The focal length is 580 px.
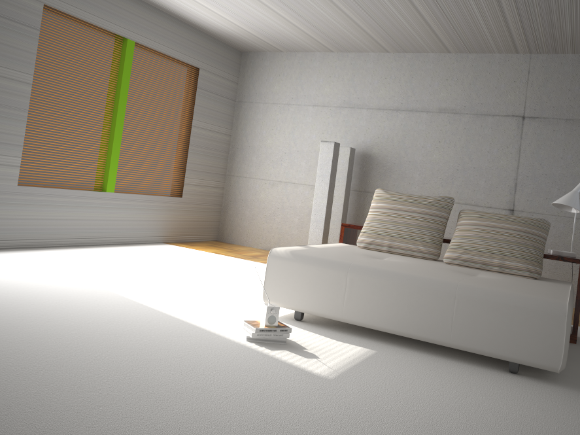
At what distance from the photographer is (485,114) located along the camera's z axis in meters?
7.64

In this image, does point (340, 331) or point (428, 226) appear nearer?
point (340, 331)

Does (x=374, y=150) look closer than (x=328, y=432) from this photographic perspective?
No

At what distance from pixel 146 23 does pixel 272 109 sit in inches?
99.0

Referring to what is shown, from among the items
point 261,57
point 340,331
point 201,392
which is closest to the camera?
point 201,392

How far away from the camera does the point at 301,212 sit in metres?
8.84

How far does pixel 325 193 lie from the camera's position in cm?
763

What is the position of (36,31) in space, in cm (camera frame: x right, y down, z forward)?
(-265, -195, 590)

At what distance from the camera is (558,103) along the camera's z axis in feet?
23.8

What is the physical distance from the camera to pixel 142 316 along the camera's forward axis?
4023 millimetres

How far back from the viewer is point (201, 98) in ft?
28.1

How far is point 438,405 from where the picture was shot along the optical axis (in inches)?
119

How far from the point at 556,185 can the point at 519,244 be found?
2.80m

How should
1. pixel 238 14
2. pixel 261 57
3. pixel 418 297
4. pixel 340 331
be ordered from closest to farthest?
pixel 418 297 < pixel 340 331 < pixel 238 14 < pixel 261 57

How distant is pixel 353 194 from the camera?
8.47 metres

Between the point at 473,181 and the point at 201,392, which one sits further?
the point at 473,181

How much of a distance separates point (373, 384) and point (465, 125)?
5370 mm

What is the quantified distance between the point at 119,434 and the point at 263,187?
276 inches

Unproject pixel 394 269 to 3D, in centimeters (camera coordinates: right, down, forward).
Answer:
(75, 37, 419)

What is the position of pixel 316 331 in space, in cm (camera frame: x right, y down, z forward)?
(19, 82, 427)

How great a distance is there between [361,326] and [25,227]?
3804 millimetres

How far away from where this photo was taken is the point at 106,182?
7.15m

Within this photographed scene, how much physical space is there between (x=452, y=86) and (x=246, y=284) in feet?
13.6
